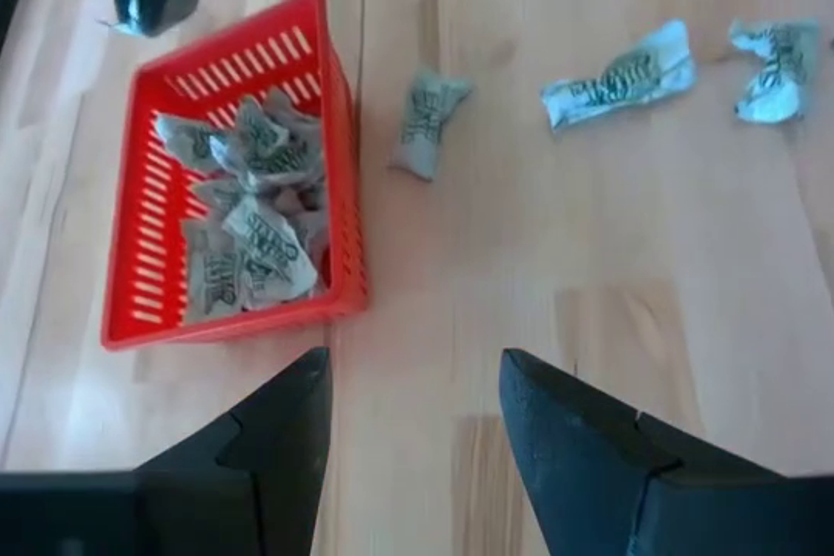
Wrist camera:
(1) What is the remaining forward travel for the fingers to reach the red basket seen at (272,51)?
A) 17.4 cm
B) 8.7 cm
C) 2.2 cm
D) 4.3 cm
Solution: A)
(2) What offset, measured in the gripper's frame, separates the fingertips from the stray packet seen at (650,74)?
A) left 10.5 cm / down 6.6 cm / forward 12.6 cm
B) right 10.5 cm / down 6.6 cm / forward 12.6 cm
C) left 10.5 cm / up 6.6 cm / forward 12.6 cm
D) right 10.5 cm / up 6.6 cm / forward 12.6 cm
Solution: D)
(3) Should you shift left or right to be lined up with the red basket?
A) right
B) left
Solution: B)
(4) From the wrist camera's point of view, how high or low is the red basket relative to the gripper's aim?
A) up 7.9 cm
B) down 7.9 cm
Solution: A)
